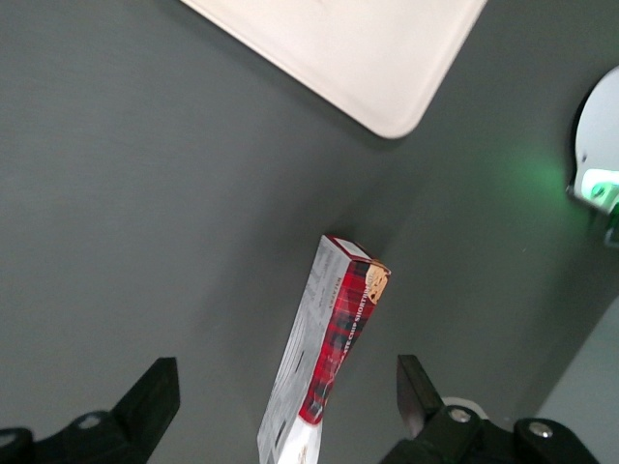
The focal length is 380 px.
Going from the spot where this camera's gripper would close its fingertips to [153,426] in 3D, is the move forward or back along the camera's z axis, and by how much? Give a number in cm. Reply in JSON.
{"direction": "back", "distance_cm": 3.7}

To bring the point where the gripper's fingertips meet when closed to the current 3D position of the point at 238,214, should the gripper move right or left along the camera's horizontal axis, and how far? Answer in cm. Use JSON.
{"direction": "left", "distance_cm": 5.9}

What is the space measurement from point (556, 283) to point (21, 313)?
621 millimetres

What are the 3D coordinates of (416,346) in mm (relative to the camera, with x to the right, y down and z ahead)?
(133, 140, 477)

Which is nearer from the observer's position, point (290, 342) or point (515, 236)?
point (290, 342)

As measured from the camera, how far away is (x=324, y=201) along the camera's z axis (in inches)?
15.21

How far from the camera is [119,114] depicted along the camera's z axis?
307 mm

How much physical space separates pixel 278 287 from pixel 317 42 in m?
0.239

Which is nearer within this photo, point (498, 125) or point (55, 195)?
point (55, 195)

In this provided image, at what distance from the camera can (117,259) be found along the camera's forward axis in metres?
0.337

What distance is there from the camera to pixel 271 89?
13.29 inches

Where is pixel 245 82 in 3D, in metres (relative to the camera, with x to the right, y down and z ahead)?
(-0.059, -0.136, 0.329)

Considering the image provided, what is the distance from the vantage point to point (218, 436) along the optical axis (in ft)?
1.369

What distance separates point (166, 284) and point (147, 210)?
73 mm

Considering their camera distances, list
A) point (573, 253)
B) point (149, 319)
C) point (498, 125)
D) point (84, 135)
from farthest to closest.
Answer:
point (573, 253) → point (498, 125) → point (149, 319) → point (84, 135)

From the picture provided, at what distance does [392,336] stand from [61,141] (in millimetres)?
394

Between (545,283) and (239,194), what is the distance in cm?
43.1

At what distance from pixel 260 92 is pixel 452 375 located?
43.3 centimetres

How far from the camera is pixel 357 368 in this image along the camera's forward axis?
45.6 centimetres

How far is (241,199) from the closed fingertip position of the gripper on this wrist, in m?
0.221

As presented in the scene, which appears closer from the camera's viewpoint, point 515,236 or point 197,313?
point 197,313

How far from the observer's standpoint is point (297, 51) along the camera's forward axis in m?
0.332

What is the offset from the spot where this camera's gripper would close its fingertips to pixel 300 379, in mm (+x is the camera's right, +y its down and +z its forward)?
(1, 79, 182)

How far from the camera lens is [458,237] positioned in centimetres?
45.2

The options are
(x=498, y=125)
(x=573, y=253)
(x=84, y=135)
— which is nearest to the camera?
(x=84, y=135)

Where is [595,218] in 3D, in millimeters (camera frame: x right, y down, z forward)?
(378, -24, 498)

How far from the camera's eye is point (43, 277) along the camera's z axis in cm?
32.2
